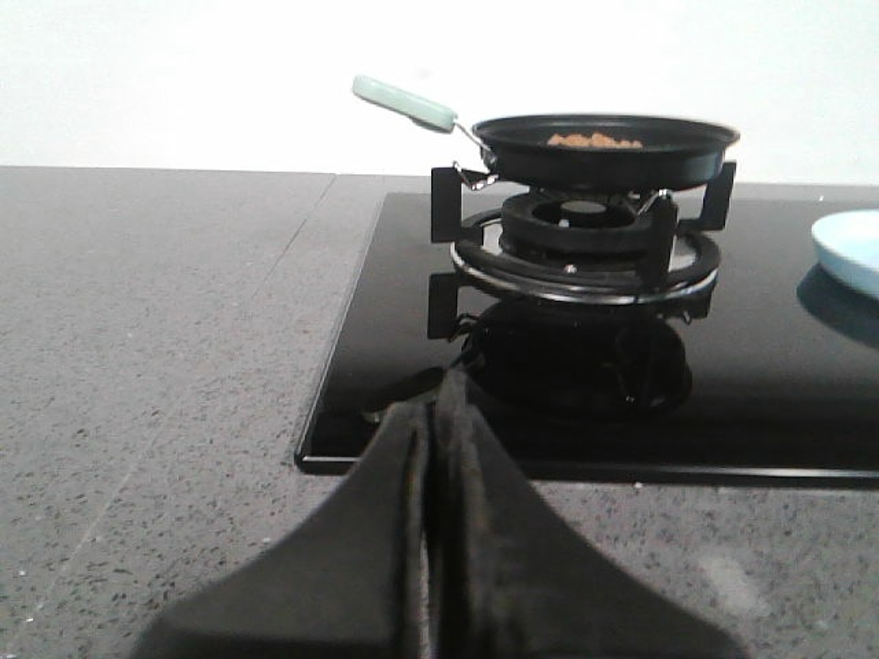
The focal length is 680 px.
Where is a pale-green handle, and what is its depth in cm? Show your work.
Location: (431, 116)
Edges: (353, 85), (455, 124)
Apparent size = sqrt((455 - 353)**2 + (124 - 85)**2) = 109 px
True size ~ 6.2 cm
Depth = focal length * true size / apparent size = 680 * 6.2 / 109 = 38.7 cm
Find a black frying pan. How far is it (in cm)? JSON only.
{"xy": [679, 157], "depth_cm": 35.9}
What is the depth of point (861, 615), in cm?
19.4
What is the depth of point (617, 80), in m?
0.686
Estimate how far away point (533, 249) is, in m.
0.423
